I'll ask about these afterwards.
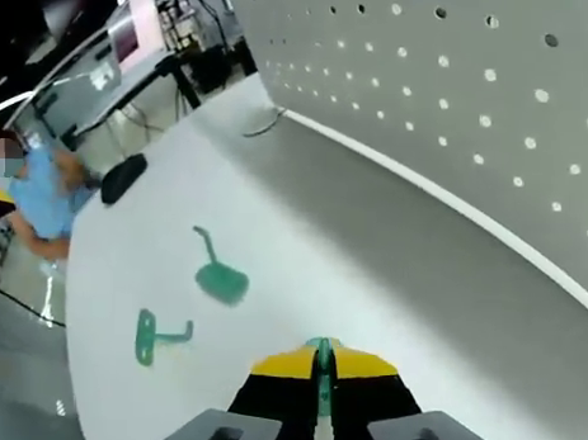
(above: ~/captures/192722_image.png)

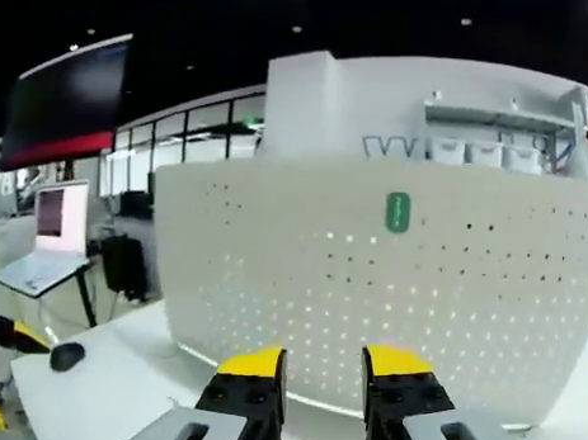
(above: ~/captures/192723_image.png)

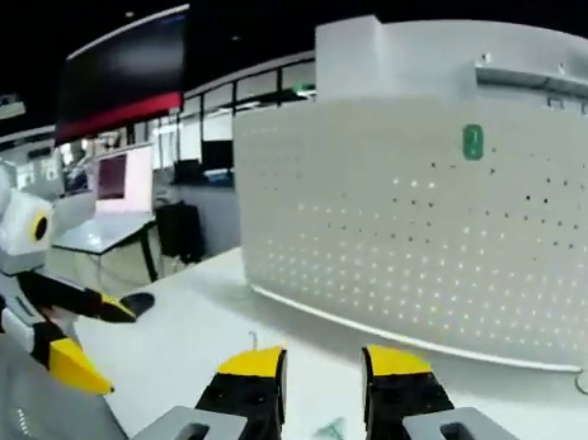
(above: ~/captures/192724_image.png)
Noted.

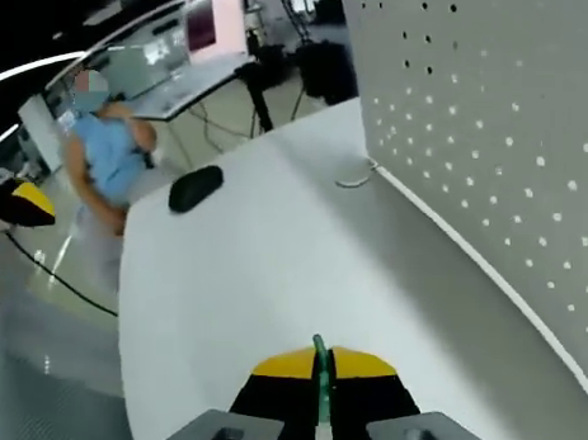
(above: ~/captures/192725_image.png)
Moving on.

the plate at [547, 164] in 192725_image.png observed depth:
10 cm
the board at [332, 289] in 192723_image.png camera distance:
32 cm
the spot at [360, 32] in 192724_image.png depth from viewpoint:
230 cm
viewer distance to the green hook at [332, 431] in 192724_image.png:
24 cm
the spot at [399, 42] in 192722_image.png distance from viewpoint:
11 cm
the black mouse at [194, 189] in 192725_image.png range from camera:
39 cm
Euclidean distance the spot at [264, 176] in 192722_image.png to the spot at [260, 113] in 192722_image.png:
14 cm
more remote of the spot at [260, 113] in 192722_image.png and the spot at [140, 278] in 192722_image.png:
the spot at [260, 113] in 192722_image.png
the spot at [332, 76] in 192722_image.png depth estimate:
19 cm
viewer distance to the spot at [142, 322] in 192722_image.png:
19 cm
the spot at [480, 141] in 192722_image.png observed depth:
11 cm
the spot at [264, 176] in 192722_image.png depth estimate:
25 cm
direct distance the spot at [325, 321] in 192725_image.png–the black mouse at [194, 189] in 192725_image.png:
28 cm
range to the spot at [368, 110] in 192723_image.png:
260 cm
